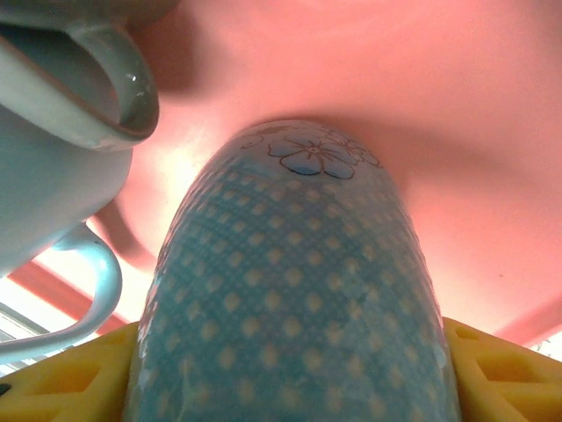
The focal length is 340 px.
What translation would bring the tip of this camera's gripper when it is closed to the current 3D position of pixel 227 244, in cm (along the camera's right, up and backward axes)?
(-1.3, 2.9, 2.3)

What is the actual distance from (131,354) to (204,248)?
0.033 m

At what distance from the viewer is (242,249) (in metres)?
0.069

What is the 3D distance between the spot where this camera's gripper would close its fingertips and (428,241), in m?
0.085

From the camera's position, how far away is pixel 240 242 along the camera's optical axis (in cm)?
7.0

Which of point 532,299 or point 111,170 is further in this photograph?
point 532,299

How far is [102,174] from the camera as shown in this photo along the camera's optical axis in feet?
0.378

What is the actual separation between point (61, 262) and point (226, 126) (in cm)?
10.7

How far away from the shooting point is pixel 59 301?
0.165 m

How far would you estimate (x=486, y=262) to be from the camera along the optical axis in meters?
0.150

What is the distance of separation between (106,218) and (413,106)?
0.443ft

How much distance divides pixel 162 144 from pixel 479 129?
0.399 ft

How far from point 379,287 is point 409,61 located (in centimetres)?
8.9

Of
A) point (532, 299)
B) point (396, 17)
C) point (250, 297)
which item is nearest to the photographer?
point (250, 297)

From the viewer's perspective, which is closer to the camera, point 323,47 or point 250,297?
point 250,297

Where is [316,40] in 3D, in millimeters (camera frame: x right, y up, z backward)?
(11, 58, -117)

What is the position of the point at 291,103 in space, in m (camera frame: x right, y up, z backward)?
(0.003, 0.039, -0.126)

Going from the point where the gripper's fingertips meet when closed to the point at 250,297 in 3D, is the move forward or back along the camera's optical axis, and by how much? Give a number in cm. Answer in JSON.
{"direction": "back", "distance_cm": 3.2}

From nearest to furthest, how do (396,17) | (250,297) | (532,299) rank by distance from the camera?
(250,297)
(396,17)
(532,299)

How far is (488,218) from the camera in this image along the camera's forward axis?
0.464 feet

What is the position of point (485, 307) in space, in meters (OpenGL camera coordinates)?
(0.096, -0.046, -0.161)

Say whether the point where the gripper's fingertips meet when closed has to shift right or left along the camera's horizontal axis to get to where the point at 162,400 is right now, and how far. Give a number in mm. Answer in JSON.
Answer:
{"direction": "left", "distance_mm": 21}

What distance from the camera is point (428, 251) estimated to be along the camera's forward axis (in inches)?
5.89

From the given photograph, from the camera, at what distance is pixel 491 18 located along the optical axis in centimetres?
11.1

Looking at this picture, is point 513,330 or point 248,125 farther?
point 513,330

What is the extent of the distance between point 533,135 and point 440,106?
0.123 ft

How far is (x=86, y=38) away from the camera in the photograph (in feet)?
0.305
